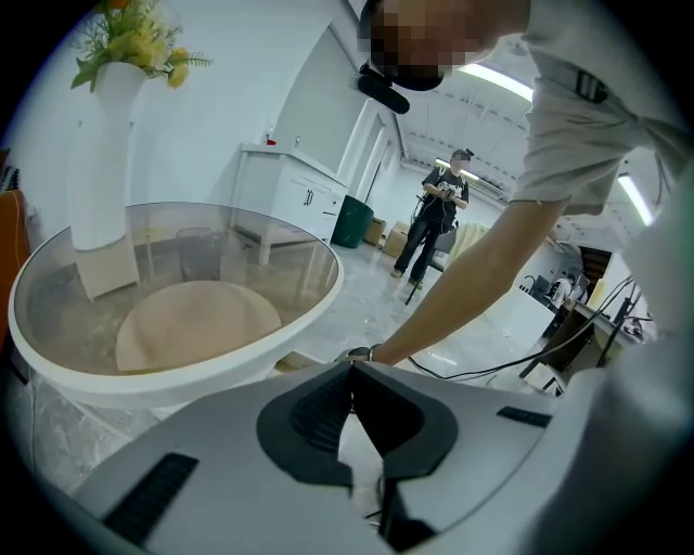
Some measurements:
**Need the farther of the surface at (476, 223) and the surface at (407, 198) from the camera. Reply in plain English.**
Of the surface at (476, 223) and the surface at (407, 198), the more remote from the camera is the surface at (407, 198).

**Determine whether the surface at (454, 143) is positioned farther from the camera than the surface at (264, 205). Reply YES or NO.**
YES

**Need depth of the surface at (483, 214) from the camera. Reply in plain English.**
In camera coordinates, the surface at (483, 214) has a depth of 3.73 meters.

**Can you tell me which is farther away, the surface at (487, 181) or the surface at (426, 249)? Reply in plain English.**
Of the pair the surface at (487, 181) and the surface at (426, 249), the one farther out is the surface at (487, 181).

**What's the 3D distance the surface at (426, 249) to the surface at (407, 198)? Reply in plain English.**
The surface at (426, 249) and the surface at (407, 198) are 3.35 meters apart.

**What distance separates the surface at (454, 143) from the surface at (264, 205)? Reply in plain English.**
The segment joining the surface at (454, 143) and the surface at (264, 205) has a length of 4.21 meters.

